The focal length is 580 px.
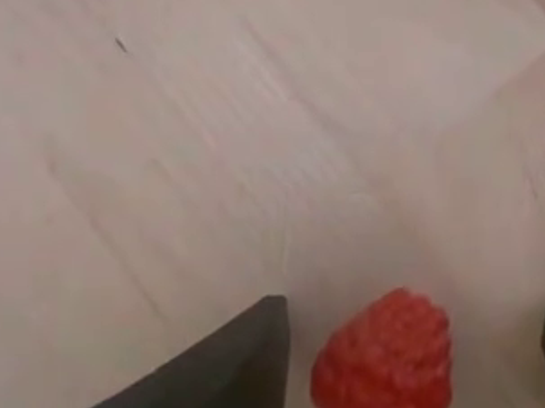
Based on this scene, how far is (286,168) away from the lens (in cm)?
9.8

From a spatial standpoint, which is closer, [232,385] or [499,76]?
[232,385]

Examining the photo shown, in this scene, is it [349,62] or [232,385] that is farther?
[349,62]

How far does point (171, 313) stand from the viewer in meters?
0.100

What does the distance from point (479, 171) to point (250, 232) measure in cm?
3.9

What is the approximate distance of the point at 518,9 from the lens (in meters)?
0.092

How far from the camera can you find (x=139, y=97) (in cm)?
10.2

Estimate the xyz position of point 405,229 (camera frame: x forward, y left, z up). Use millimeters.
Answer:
(94, -22, -4)

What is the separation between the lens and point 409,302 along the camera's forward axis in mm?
90

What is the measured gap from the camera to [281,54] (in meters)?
0.099

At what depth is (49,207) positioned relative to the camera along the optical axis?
0.105 m

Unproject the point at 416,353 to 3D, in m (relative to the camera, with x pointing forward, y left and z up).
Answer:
(0.084, -0.021, -0.022)

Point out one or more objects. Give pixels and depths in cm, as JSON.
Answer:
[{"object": "red raspberry", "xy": [384, 369], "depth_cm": 8.4}]

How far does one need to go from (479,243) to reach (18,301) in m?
0.077

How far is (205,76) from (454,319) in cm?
5.7

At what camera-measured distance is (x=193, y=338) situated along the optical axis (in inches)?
3.92

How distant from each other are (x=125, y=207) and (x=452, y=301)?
0.184 ft
